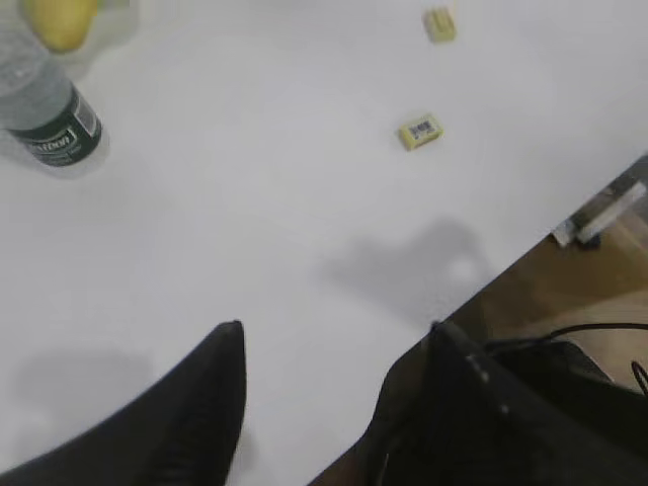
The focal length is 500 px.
How would the gripper need to translate, in its own coordinates, for its tips to touch the bottle at <46, 113>? Give it in cm.
Answer: left 20.0 centimeters / up 1.8 centimeters / forward 25.7 centimeters
